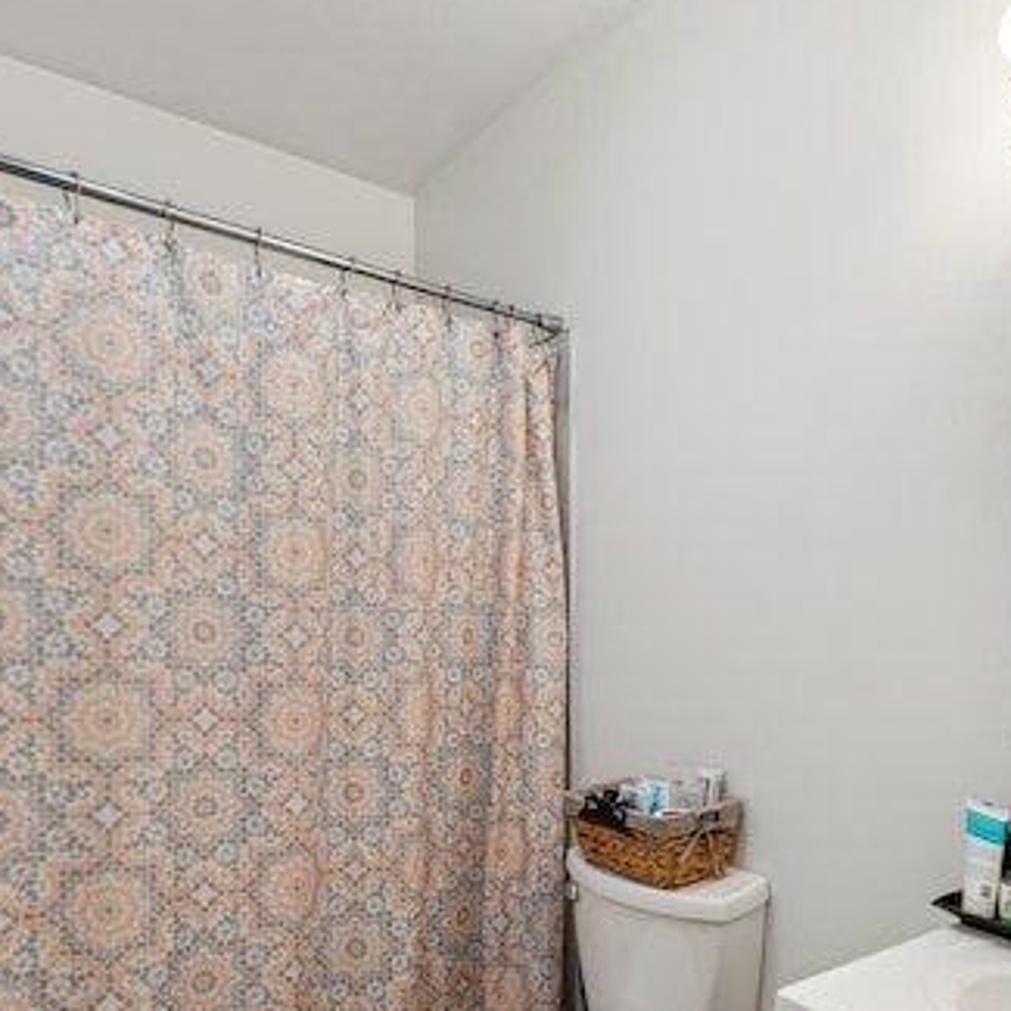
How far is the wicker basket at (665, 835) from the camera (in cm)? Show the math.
Edge pixels: (566, 818), (737, 850)
Actual size ≈ 30.4 cm
Size in pixels = sqrt((737 - 566)^2 + (850 - 818)^2) = 174 px
Focal length ≈ 830 px
Depth = focal length * actual size / size in pixels = 830 * 30.4 / 174 = 145.0 cm
